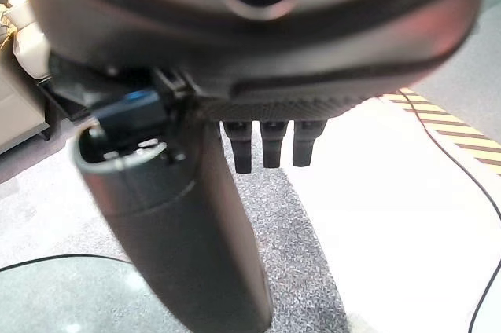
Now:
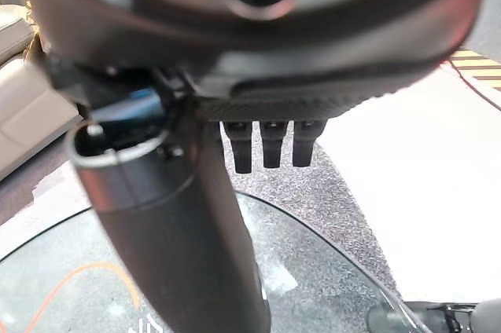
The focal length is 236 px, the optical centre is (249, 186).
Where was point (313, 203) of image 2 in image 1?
[278, 244]
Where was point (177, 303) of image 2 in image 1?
on the gripper
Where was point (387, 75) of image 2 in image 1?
on the gripper
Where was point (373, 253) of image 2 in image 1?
[333, 304]
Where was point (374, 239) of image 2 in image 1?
[335, 288]
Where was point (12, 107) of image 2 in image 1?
out of view
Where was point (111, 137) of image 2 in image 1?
on the gripper
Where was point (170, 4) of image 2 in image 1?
on the gripper
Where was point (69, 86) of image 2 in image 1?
on the gripper
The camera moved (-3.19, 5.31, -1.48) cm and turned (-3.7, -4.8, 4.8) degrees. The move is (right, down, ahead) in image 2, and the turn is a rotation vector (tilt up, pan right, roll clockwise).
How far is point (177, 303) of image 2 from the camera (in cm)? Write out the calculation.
In image 1: it moves with the camera, so can't triangulate
Depth ≈ 6.1 cm
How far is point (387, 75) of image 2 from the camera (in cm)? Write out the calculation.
In image 1: it moves with the camera, so can't triangulate
Depth ≈ 5.2 cm
